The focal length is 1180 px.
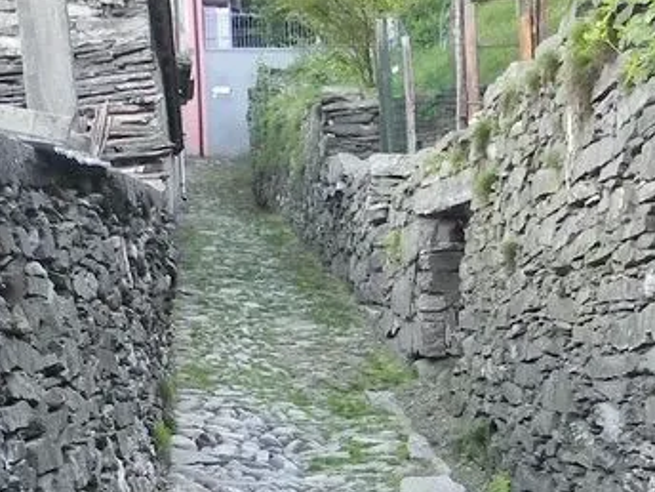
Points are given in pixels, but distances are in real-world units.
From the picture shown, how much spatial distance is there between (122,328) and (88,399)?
49.4 inches

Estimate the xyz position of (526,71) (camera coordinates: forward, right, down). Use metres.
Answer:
(7.54, 1.28, -1.12)

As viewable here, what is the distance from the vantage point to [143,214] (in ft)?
24.3

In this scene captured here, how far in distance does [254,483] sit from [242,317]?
4.90 metres

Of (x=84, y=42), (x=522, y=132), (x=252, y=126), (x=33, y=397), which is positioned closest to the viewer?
(x=33, y=397)

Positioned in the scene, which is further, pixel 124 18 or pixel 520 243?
pixel 124 18

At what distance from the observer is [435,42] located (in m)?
12.8

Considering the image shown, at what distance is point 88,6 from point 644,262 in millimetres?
6045

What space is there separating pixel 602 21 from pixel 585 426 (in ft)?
7.02

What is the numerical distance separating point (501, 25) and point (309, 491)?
5.13 meters

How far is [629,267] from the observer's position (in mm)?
5667

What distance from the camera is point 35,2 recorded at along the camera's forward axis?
559 cm

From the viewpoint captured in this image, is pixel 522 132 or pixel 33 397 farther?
pixel 522 132

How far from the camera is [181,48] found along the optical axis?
20.9 metres

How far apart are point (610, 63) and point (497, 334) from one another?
8.98ft

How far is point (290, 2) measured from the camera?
18.7 meters

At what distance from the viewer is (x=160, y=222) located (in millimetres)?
9522

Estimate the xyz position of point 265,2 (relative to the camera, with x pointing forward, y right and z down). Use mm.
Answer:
(26661, -1390, -5479)

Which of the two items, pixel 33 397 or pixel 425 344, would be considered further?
pixel 425 344

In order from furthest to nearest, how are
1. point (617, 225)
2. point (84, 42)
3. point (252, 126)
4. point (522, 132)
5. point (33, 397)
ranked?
1. point (252, 126)
2. point (84, 42)
3. point (522, 132)
4. point (617, 225)
5. point (33, 397)

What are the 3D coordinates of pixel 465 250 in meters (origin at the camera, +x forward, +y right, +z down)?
(9.57, 1.12, 0.04)

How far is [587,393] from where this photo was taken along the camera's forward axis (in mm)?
6307

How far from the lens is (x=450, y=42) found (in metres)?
12.0
